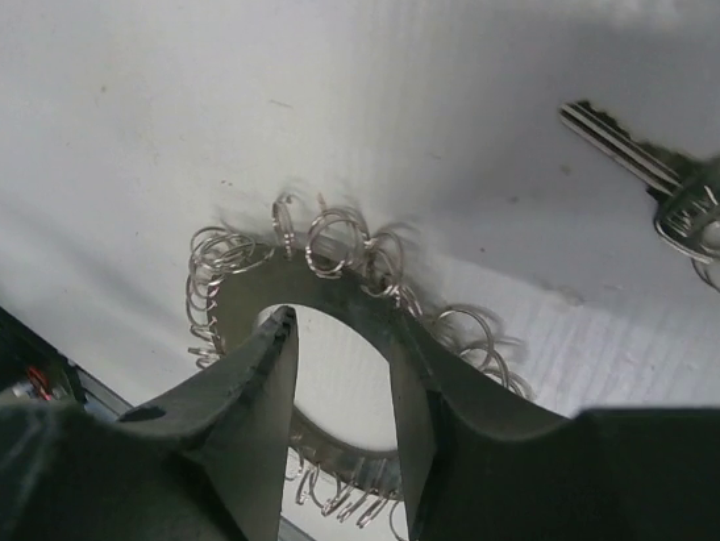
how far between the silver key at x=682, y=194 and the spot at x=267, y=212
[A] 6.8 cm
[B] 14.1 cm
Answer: B
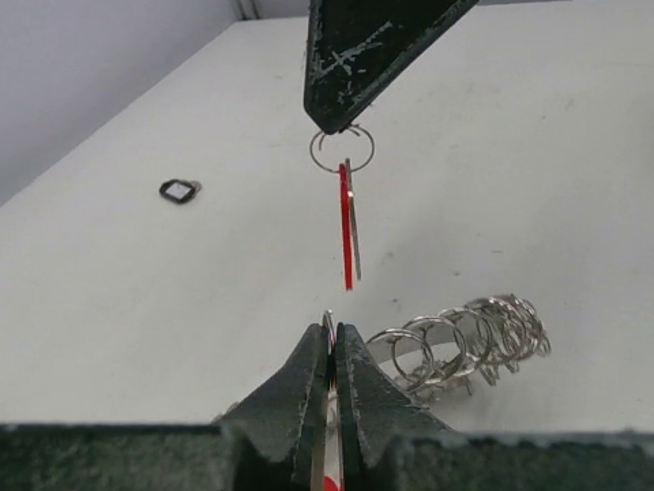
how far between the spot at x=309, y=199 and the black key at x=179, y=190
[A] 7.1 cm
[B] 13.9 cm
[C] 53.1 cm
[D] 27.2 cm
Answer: B
